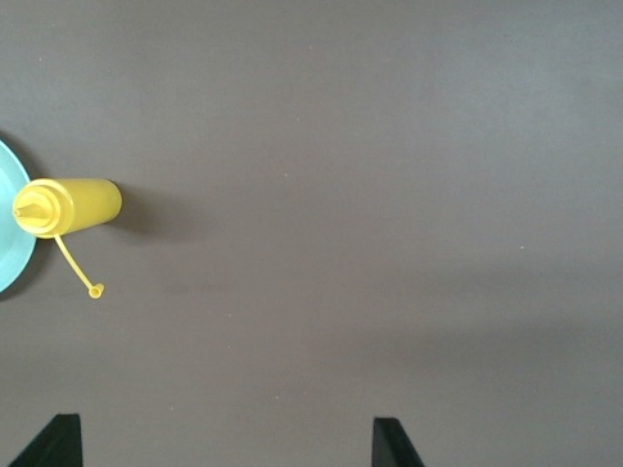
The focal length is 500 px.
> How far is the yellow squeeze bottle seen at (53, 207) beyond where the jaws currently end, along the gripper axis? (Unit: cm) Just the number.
23.1
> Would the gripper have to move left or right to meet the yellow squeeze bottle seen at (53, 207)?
left
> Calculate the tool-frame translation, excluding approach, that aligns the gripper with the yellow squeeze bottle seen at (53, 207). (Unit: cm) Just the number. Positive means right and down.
-15.0, -6.5
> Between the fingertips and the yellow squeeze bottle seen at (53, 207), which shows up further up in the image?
the yellow squeeze bottle seen at (53, 207)
